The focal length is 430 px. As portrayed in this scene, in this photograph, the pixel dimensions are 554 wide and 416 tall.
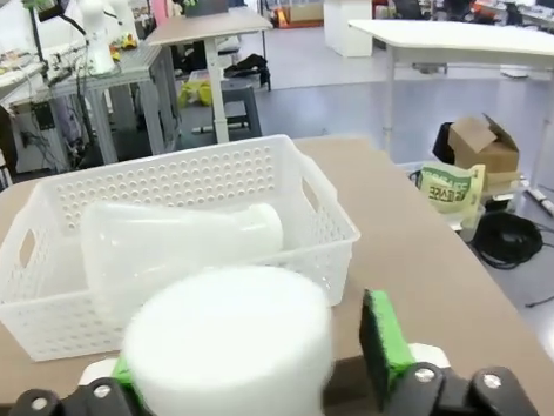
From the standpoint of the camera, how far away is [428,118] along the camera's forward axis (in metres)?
3.008

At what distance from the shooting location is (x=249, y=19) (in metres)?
2.206

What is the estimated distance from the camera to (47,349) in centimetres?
29.3

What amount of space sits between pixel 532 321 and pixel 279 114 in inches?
96.06

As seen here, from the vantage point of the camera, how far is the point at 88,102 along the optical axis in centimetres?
206.5

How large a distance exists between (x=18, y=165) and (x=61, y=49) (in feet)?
2.925

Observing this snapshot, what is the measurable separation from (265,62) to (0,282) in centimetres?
371.9

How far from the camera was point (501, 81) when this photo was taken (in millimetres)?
3910

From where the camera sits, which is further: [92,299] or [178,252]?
[178,252]

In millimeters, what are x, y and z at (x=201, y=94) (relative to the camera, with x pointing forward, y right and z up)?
(3577, -651, 988)

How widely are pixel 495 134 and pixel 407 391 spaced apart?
2011 mm

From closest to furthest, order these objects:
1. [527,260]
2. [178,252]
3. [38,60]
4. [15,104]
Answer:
[178,252]
[527,260]
[15,104]
[38,60]

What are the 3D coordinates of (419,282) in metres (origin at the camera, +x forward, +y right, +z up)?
(0.359, 0.126, -0.065)

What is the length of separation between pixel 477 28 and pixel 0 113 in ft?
9.044

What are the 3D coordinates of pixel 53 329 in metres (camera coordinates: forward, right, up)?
(0.281, -0.168, -0.091)

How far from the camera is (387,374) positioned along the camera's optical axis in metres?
0.101

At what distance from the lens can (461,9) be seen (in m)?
5.216

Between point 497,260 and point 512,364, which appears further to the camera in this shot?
point 497,260

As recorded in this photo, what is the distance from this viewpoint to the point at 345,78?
3.946 m

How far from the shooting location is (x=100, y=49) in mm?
1969

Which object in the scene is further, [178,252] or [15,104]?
[15,104]

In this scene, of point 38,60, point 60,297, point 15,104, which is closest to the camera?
point 60,297

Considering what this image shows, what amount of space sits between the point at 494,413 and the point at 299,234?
354mm
